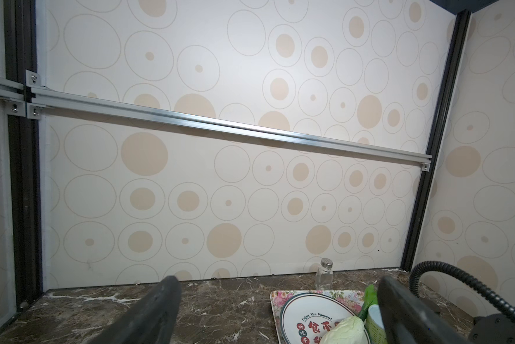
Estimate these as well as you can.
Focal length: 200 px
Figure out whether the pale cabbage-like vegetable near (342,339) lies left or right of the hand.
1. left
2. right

2

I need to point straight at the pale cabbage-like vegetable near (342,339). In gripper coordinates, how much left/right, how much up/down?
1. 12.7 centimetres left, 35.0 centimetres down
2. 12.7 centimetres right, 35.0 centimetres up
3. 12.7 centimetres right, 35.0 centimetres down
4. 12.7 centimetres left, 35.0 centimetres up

3

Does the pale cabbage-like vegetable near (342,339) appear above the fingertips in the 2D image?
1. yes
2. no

2

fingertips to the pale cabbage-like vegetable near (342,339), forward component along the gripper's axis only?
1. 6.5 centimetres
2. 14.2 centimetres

2

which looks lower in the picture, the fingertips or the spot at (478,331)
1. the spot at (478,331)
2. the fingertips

1

